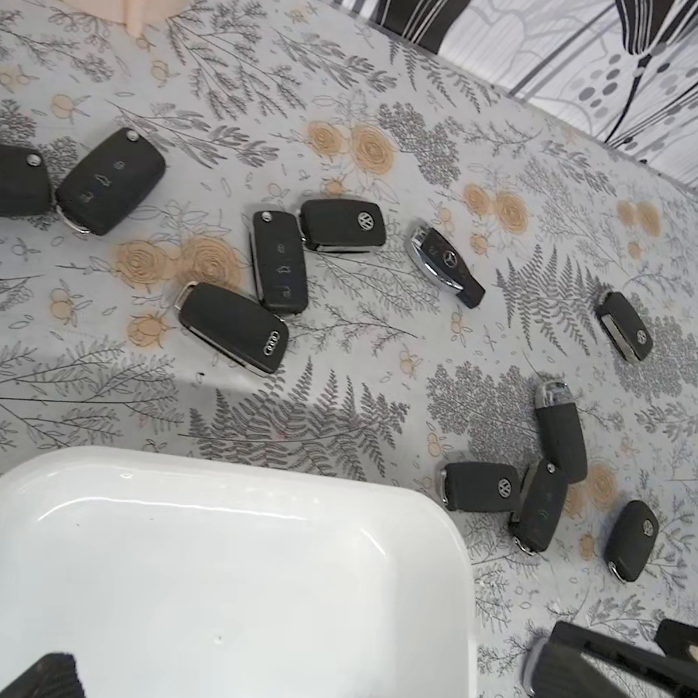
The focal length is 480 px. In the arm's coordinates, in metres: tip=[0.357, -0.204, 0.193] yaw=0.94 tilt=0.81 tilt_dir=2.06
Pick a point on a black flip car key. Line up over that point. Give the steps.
Black flip car key: at (227, 320)
Going straight down, the gripper lands at: (159, 580)
Gap right in the image: about 0.027 m
Gap up in the image: about 0.137 m
Image right, in the arm's axes = (cos(yaw), sin(yaw)) = (cos(0.94), sin(0.94)) = (0.590, 0.808)
Image up, in the arm's axes = (-sin(yaw), cos(yaw)) = (-0.808, 0.590)
Move = gap right * image right + gap up * image up = 0.027 * (0.590, 0.808) + 0.137 * (-0.808, 0.590) = (-0.095, 0.103) m
Target = tip + move = (0.357, -0.204) + (-0.095, 0.103) = (0.262, -0.101) m
Length of the move = sqrt((-0.095)^2 + 0.103^2) = 0.140 m
Lined up already (within 0.02 m)? 0.140 >= 0.02, so no
